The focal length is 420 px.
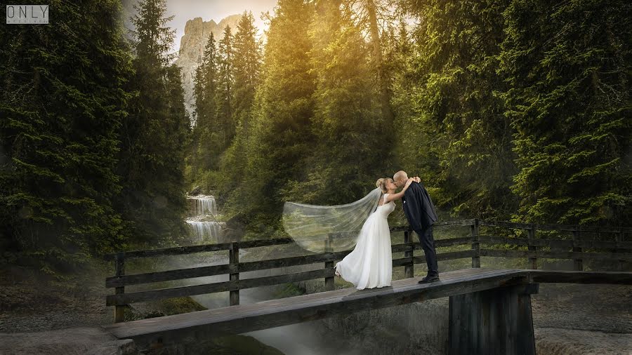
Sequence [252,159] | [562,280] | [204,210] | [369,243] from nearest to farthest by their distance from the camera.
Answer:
[369,243], [562,280], [252,159], [204,210]

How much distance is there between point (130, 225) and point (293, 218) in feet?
37.4

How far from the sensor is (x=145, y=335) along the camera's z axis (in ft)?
14.8

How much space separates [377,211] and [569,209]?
7200 millimetres

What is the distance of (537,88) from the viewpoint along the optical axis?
1224 centimetres

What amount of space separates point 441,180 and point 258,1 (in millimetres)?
31629

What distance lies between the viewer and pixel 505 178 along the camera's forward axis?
14.5 metres

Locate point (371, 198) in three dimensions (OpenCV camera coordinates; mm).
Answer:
(1030, 387, 7906)

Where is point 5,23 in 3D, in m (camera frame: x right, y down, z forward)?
(-9.28, -4.61, 12.66)

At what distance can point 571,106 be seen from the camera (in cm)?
1177

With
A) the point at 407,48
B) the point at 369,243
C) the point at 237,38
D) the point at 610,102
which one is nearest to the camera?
the point at 369,243

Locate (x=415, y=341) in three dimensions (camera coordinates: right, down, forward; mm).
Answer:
(2281, 3765, 9719)

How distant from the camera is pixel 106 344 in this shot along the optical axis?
4242mm

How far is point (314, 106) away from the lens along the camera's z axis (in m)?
23.7

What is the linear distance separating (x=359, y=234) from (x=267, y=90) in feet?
65.6

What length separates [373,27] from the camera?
22.0 metres

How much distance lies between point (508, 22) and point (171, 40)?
689 inches

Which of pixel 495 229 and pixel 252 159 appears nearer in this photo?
pixel 495 229

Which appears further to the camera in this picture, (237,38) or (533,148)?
(237,38)

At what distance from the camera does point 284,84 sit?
80.6 ft

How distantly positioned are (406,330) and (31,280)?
34.0 ft

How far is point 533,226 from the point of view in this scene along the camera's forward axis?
36.2ft

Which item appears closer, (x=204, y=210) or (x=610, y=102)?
(x=610, y=102)
